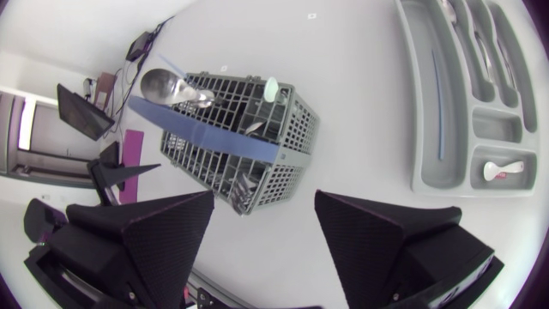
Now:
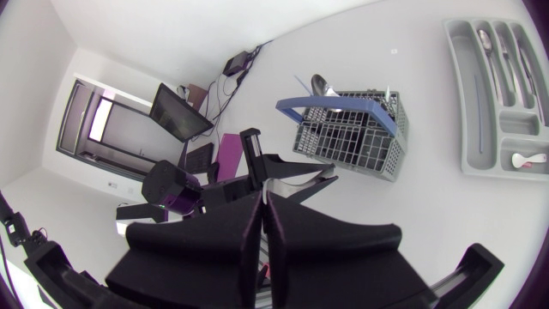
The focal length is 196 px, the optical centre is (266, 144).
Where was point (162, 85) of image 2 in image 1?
[61, 87]
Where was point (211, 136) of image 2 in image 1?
[116, 133]
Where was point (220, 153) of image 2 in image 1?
[124, 153]
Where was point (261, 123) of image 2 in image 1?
hidden
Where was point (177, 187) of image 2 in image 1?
moved
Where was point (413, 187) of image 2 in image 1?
hidden
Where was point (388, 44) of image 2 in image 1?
[306, 9]
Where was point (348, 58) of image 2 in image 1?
[251, 30]
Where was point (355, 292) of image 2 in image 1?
on the gripper
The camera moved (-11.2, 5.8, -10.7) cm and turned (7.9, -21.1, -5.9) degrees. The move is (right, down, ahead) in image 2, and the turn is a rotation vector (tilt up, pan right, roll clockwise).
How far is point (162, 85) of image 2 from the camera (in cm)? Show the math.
Same point in image 1: (61, 87)
Lens distortion: too large to triangulate
Depth by eye ~ 87.5 cm
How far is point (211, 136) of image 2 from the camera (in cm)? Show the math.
Same point in image 1: (116, 133)
Lens distortion: too large to triangulate
Depth by eye ~ 119.9 cm
